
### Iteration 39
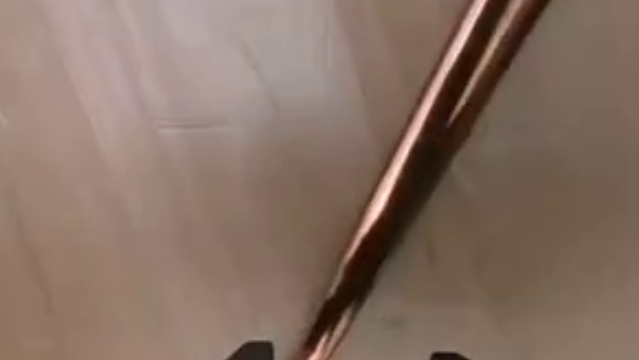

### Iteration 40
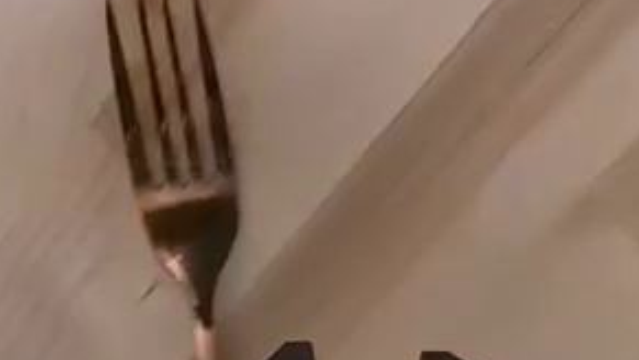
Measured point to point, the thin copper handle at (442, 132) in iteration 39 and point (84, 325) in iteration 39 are 8.1 centimetres apart.
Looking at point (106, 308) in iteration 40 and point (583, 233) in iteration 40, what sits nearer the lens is point (106, 308) in iteration 40.
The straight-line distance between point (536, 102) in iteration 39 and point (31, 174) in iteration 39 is 9.5 centimetres.
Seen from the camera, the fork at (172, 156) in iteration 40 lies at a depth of 15.6 centimetres.
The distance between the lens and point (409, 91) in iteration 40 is 16.7 centimetres.
